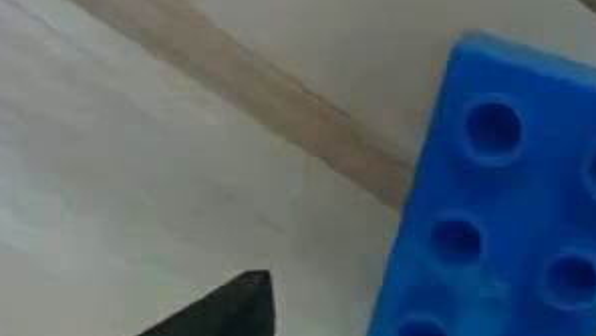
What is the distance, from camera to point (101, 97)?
11.9 cm

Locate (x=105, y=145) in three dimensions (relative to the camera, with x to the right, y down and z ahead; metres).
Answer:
(-0.033, -0.004, 0.122)

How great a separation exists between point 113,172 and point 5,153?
0.070 ft

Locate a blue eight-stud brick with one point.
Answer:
(520, 288)

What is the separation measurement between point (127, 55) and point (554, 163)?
2.84 inches

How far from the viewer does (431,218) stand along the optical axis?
0.083 meters

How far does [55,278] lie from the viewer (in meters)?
0.135

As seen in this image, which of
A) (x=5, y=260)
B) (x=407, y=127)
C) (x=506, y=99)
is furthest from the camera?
(x=5, y=260)

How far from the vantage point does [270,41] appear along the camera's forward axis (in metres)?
0.106

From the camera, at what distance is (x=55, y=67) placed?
12.0 centimetres

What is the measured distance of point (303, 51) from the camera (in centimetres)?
10.5

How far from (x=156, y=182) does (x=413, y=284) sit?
0.054 metres

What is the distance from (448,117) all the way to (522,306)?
0.090ft

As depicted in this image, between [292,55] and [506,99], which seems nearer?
[506,99]

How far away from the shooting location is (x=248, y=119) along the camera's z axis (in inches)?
4.38

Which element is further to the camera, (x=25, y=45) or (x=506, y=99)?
(x=25, y=45)

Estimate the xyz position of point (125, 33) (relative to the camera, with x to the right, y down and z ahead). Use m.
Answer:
(-0.027, -0.022, 0.114)

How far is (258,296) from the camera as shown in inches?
3.80
